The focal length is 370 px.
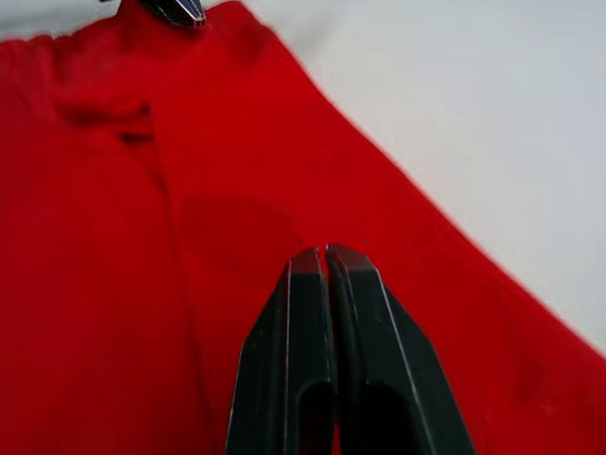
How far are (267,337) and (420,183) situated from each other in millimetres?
102

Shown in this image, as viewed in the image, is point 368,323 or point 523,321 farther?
point 523,321

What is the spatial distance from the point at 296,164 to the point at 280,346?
0.346ft

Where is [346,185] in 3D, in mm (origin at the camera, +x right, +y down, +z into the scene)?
(17, -16, 149)

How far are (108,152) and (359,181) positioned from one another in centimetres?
11.1

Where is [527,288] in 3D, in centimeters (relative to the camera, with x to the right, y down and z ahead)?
(6.5, 1.8, 10.6)

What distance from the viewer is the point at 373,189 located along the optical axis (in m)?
0.147

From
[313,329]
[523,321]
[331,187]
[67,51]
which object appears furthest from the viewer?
[67,51]

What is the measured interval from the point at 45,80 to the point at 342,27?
0.193 m

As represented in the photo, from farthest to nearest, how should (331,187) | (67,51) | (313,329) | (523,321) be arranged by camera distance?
(67,51) → (331,187) → (523,321) → (313,329)

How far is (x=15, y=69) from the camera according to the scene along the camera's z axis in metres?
0.195

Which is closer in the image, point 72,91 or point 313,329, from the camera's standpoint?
point 313,329

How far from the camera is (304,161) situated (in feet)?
0.517

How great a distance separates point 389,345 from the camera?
0.060 m

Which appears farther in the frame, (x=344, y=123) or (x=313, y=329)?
(x=344, y=123)

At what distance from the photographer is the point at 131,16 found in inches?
8.69

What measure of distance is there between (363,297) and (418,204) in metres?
0.081

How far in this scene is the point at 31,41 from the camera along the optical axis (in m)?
0.209

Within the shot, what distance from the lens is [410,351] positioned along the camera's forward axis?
60 mm

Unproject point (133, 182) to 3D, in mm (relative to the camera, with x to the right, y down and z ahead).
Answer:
(-70, -17, 152)

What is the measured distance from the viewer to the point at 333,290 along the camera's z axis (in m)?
0.074

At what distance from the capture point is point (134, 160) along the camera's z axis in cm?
16.2
